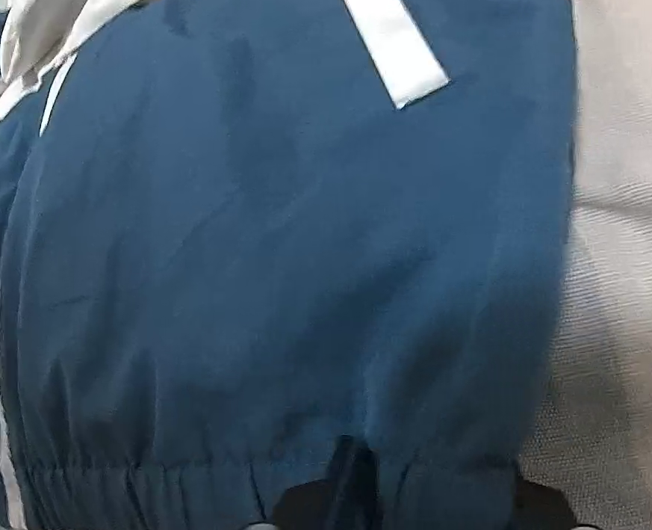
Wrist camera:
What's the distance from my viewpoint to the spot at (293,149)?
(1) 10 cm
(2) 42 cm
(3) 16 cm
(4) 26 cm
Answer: 3
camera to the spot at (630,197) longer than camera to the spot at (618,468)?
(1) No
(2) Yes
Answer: 2
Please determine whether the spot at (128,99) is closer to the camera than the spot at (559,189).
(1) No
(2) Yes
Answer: 1
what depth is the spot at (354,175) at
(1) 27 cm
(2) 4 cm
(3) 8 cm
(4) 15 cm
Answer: 4
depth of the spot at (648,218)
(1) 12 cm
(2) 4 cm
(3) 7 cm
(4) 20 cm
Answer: 1
